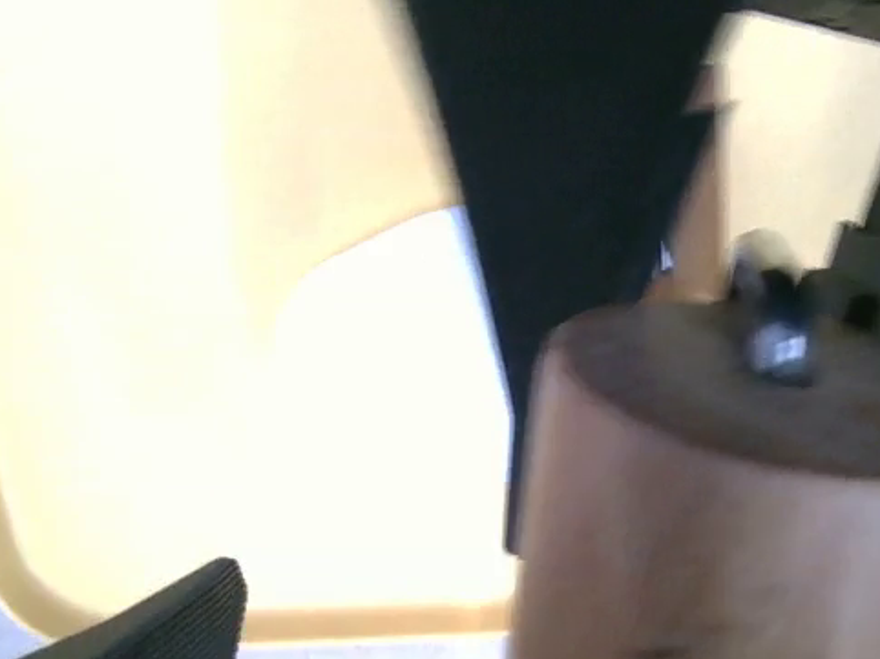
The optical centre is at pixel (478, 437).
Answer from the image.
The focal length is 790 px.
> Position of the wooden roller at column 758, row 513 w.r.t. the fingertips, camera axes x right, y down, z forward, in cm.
[2.4, -2.0, -10.2]
